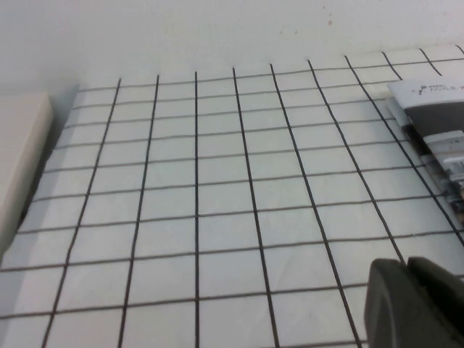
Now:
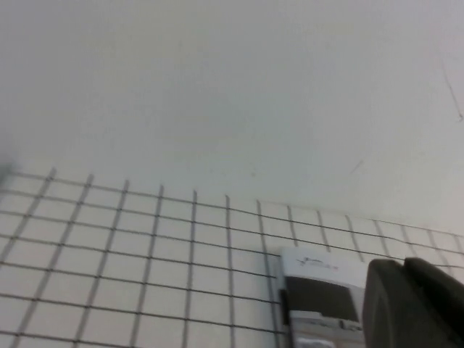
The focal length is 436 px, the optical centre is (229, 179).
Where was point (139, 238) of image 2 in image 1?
[227, 117]
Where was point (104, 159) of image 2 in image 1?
[165, 52]
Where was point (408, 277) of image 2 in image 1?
on the gripper
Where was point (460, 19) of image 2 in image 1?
out of view
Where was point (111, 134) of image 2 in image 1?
[164, 17]
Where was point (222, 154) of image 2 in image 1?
[291, 4]
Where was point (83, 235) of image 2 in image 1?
[168, 127]
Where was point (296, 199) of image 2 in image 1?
[389, 38]
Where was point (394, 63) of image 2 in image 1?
out of view
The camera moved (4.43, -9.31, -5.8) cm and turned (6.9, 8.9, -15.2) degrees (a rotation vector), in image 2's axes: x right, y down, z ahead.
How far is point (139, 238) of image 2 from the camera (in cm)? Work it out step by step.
In image 1: (227, 117)
Lens distortion: small
Corrected for the turn = (227, 117) rotated by (-6.9, -8.9, 15.2) degrees = (169, 162)
Parallax in y = 162 − 238 = -76 px
Pixels from centre = 162 − 179 = -17 px
Depth = (focal length × move down − pixels from centre × move ahead) / parallax = (436 × (-9.31) − (-17) × (-5.8)) / (-76) = (-4059.16 − 98.6) / (-76) = -4157.76 / (-76) = 54.7 cm
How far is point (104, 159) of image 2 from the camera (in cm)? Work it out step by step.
In image 1: (165, 52)
Lens distortion: small
Corrected for the turn = (165, 52) rotated by (-6.9, -8.9, 15.2) degrees = (127, 83)
Parallax in y = 83 − 159 = -76 px
Pixels from centre = 83 − 179 = -96 px
Depth = (focal length × move down − pixels from centre × move ahead) / parallax = (436 × (-9.31) − (-96) × (-5.8)) / (-76) = (-4059.16 − 556.8) / (-76) = -4615.96 / (-76) = 60.7 cm
